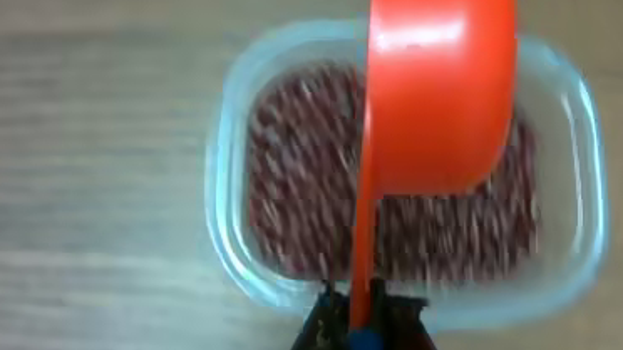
[request] How far away from the viewer does the surface at (570,235) sit? Reply in plain English.
[reply] Approximately 219 mm.
[request] How far away from the viewer does the surface at (401,317) sit? Reply in plain English.
[reply] Approximately 83 mm.
[request] How far away from the viewer does the surface at (282,14) sit? Reply in plain English.
[reply] Approximately 298 mm.
[request] How far away from the viewer does the surface at (265,253) sit? Reply in plain English.
[reply] Approximately 238 mm.
[request] How far away from the viewer does the surface at (42,149) sit? Reply in plain English.
[reply] Approximately 286 mm.
